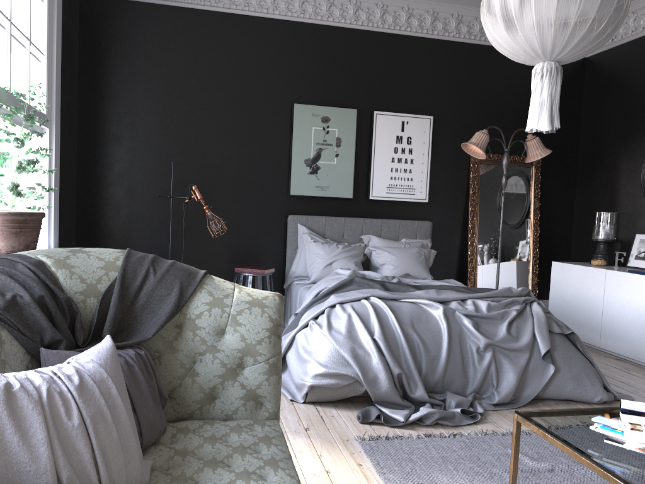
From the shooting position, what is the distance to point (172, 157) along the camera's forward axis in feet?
20.5

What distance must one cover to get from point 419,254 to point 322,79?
2.34 metres

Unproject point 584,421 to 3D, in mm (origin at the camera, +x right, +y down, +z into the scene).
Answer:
(1034, 662, 2201)

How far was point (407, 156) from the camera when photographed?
681cm

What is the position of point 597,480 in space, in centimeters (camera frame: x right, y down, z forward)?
(144, 119, 293)

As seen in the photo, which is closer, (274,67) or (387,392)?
(387,392)

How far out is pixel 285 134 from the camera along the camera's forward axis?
6509 mm

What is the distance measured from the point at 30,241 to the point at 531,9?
316 centimetres

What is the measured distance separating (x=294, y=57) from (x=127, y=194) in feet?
8.06

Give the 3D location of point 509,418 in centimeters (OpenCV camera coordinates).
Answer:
(128, 113, 382)

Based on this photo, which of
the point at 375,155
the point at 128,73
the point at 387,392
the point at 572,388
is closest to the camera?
the point at 387,392

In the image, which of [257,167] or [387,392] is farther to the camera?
[257,167]

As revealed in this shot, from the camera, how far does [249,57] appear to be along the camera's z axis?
635 cm

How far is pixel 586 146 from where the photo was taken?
725cm

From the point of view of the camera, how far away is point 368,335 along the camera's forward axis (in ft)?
12.9

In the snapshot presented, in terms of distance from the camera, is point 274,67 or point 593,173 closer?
point 274,67

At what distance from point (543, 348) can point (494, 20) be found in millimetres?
2377

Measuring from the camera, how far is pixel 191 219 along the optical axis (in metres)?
6.35

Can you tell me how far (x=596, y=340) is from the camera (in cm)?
603

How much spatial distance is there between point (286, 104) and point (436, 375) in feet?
12.5

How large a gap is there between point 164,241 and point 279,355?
4.15 metres

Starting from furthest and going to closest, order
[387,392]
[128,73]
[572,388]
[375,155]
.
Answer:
[375,155]
[128,73]
[572,388]
[387,392]

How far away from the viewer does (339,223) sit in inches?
259
